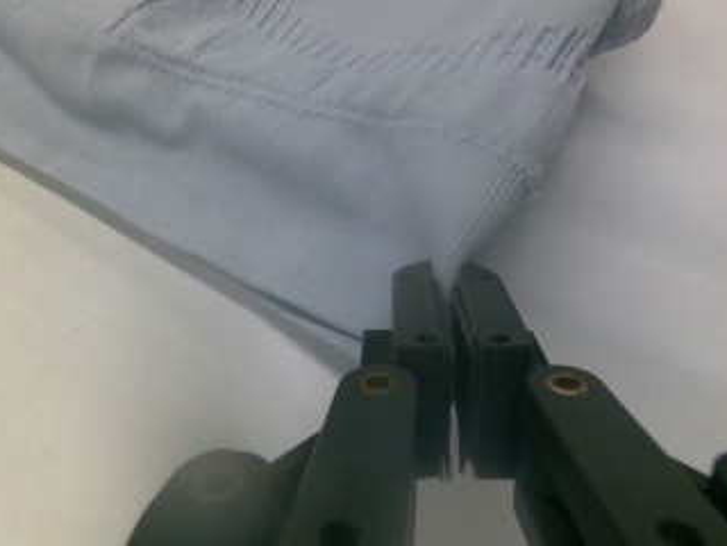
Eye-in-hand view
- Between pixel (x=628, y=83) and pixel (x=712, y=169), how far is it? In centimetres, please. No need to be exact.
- 5 centimetres
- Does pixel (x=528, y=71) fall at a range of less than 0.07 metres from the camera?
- No
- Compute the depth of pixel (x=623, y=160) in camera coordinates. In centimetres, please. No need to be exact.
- 16 centimetres
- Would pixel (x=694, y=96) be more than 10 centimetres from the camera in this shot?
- Yes
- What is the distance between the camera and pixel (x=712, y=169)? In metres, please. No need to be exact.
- 0.15 metres
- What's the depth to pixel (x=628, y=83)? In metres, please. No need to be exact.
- 0.18 metres
